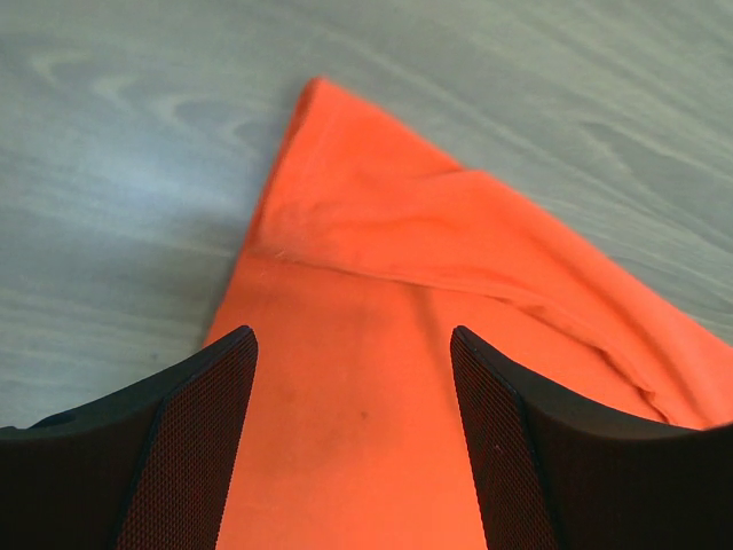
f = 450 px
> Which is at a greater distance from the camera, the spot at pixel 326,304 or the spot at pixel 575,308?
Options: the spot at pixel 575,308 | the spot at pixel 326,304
the spot at pixel 575,308
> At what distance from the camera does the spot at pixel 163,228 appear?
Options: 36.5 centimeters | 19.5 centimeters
19.5 centimeters
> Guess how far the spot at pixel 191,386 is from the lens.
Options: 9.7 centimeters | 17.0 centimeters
9.7 centimeters
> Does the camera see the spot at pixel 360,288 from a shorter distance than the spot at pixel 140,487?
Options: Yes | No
No
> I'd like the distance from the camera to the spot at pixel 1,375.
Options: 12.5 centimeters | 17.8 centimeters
17.8 centimeters
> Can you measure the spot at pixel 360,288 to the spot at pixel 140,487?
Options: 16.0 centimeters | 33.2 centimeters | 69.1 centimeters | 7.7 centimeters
16.0 centimeters
